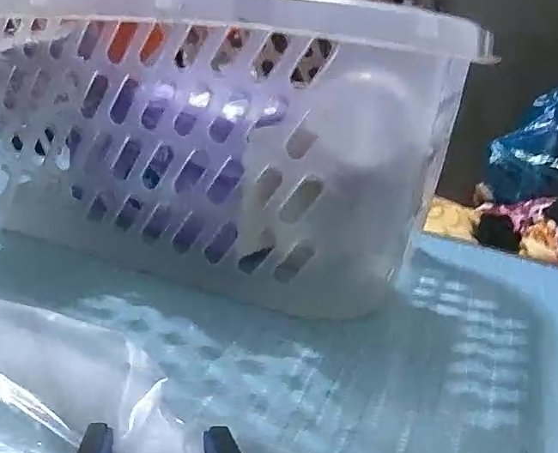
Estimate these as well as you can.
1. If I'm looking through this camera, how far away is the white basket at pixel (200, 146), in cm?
26.1 cm.
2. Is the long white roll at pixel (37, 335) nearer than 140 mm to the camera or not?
nope
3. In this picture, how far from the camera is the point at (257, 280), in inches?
I'd estimate 10.8 in.
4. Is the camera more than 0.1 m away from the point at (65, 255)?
yep
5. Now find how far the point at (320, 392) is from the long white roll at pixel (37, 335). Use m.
The distance is about 0.102 m.
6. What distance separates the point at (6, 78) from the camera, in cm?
28.6 cm.
